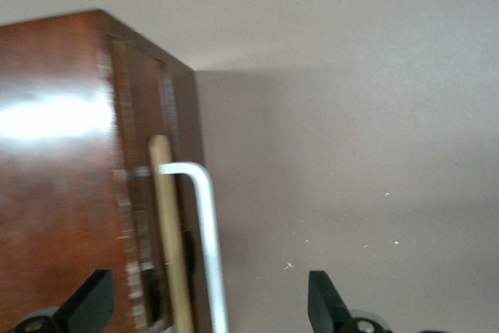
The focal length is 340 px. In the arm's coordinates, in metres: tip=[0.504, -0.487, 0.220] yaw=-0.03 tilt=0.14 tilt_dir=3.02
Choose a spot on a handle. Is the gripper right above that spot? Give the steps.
Handle: at (198, 174)
Going straight down, the gripper lands at: (248, 200)
Offset right in the image ≈ -0.023 m
Offset up in the image ≈ 0.047 m
Image right, in the arm's axes = (cos(yaw), sin(yaw)) = (cos(-0.03), sin(-0.03)) = (1.000, -0.030)
Image up, in the arm's axes = (-sin(yaw), cos(yaw)) = (0.030, 1.000)
Move = offset right × image right + offset up × image up = -0.023 × (1.000, -0.030) + 0.047 × (0.030, 1.000) = (-0.022, 0.048) m
New position = tip + move = (0.504, -0.487) + (-0.022, 0.048) = (0.482, -0.439) m
Length of the move = √((-0.022)² + 0.048²) = 0.053 m
Lined up (within 0.02 m)? 0.053 ≥ 0.02, so no
